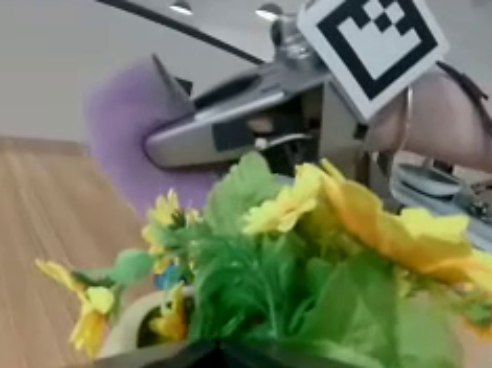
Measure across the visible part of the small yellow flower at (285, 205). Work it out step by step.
Real size ~ 3.7 cm
Opposite edges: (253, 235), (321, 173)
Apparent size = sqrt((321 - 253)**2 + (235 - 173)**2) = 92 px
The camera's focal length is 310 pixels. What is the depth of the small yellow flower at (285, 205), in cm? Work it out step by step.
Depth = focal length * real size / apparent size = 310 * 3.7 / 92 = 12.5 cm
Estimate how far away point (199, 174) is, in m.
0.220
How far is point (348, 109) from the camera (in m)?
0.163
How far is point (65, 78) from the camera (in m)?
0.458
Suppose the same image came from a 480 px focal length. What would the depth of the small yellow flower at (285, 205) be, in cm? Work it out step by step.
Depth = focal length * real size / apparent size = 480 * 3.7 / 92 = 19.3 cm
